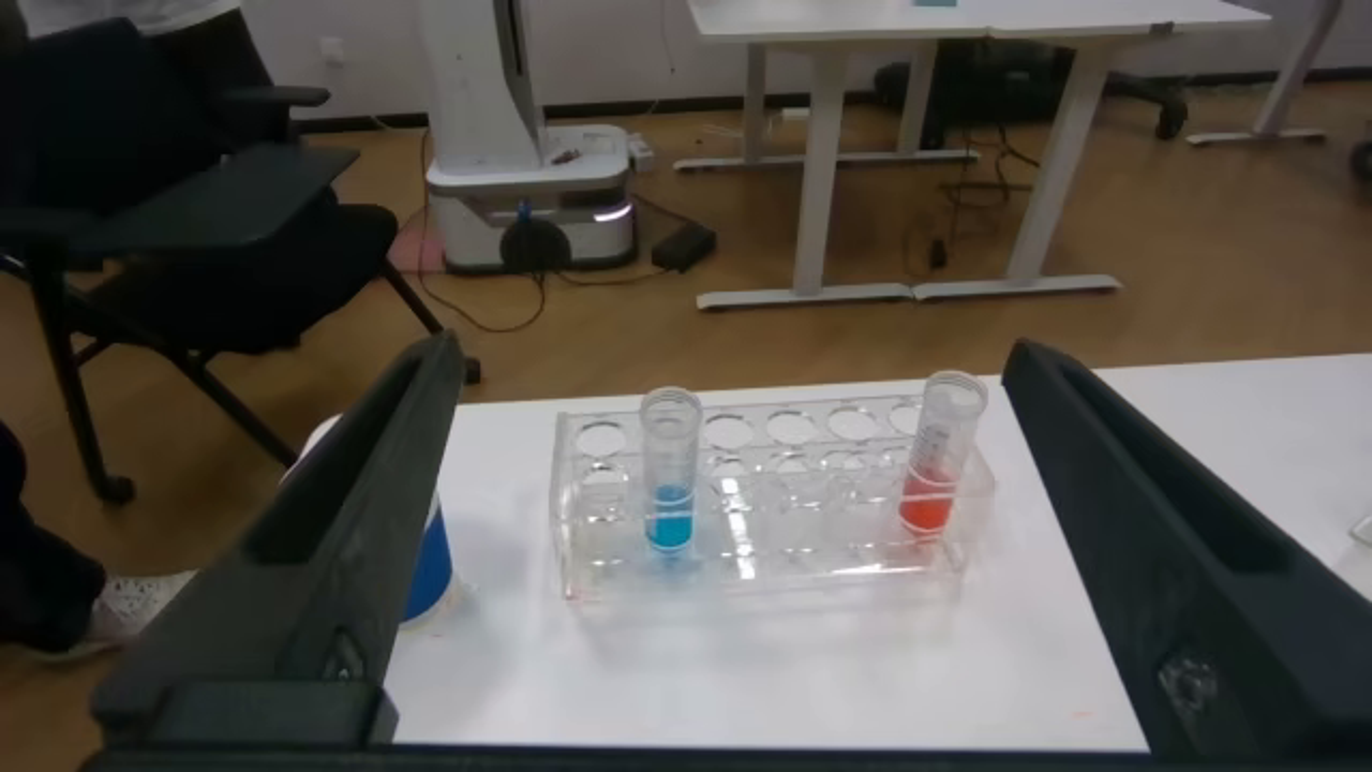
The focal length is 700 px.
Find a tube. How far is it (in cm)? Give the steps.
Location: (669, 472)
Edge pixels: (642, 476), (697, 476)
Size in pixels = 697 − 642 = 55 px
Real size ≈ 2.9 cm
Depth = focal length × real size / size in pixels = 700 × 2.9 / 55 = 36.9 cm
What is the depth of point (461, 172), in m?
1.909
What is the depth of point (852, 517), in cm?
41.4
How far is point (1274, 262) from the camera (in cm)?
202.3
